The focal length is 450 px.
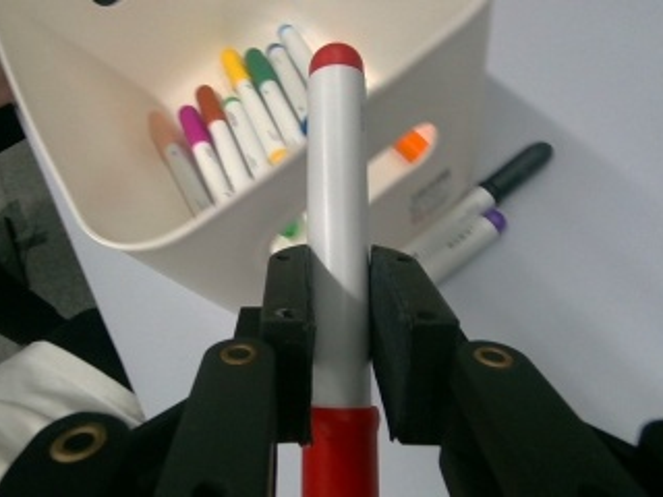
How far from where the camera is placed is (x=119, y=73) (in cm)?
33.3

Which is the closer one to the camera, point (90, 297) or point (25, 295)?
point (25, 295)

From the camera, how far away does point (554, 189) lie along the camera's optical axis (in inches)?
10.48

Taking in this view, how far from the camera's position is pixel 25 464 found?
4.8 centimetres

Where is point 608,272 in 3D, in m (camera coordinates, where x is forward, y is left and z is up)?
(0.243, -0.142, -0.012)

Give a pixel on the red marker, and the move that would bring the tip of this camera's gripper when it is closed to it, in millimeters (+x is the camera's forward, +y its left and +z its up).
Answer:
(336, 208), offset (-14, -2, 18)

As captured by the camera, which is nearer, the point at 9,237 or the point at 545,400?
the point at 545,400

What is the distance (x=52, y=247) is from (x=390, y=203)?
134.9 cm

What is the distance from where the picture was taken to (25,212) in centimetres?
134.4

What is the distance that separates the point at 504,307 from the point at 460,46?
0.477 feet

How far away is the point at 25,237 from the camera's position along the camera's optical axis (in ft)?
4.262

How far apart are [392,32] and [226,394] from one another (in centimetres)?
26.0

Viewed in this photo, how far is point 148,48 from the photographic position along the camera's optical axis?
13.15 inches

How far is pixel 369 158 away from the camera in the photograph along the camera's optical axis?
0.544 feet

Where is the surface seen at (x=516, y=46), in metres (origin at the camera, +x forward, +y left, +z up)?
(0.309, -0.122, 0.134)

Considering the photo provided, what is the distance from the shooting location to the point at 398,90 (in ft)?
0.485

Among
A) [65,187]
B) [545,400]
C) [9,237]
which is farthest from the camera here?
[9,237]

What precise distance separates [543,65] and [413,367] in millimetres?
290
